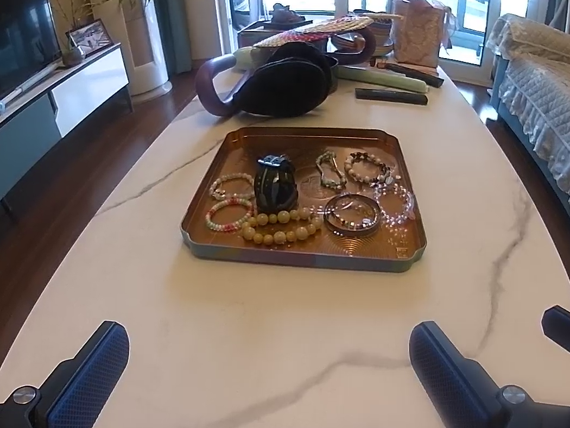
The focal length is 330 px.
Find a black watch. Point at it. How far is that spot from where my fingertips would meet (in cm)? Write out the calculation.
Where the fingertips would meet: pixel (266, 312), depth ≈ 13.1 cm
Black watch: pixel (276, 184), depth ≈ 34.0 cm
Forward = object depth - fingertip depth = 34.0 - 13.1 = 20.9 cm
Right of the fingertips ≈ 0.9 cm
Down from the fingertips ≈ -7.6 cm
Total distance = √(forward² + right² + down²) = √(20.9² + 0.9² + (-7.6)²) = 22.3 cm
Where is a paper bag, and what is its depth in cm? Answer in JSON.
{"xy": [417, 31], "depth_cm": 72.3}
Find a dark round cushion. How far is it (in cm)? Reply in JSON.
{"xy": [285, 86], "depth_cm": 48.7}
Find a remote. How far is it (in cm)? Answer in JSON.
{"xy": [391, 95], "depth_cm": 59.7}
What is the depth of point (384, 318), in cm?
27.0
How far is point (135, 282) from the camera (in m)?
0.316
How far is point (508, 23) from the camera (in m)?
1.062
